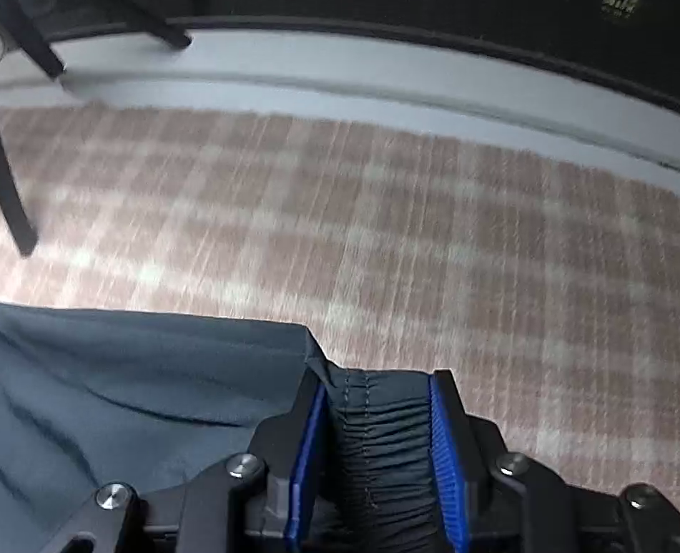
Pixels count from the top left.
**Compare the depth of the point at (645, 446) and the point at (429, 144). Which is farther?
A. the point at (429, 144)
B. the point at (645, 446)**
A

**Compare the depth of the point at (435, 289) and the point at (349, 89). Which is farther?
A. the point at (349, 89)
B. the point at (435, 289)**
A

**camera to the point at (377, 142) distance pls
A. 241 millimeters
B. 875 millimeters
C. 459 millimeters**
A

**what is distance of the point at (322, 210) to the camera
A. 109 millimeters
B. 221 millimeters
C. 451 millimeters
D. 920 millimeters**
B

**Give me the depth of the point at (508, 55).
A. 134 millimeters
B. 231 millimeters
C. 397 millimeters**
B

